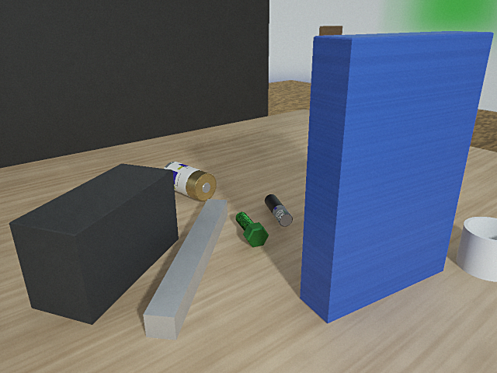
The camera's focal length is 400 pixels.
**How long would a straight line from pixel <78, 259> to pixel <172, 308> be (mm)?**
67

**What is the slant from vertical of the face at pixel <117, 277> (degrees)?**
0

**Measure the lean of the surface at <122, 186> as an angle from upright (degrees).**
90

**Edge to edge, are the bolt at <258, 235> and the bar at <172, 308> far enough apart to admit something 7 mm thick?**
yes

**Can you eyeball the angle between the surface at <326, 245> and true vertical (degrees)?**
0

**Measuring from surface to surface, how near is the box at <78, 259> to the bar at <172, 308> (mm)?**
16

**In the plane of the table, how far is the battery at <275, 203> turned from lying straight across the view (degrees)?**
75

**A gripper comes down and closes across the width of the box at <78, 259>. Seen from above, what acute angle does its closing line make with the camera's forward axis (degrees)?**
71

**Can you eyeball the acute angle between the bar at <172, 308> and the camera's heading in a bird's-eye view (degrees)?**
8

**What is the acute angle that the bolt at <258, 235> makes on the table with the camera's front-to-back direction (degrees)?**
22

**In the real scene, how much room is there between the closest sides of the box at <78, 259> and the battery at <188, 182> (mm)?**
72

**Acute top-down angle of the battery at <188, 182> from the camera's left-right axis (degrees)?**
43

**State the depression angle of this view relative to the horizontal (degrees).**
23

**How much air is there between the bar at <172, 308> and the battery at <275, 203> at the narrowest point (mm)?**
44

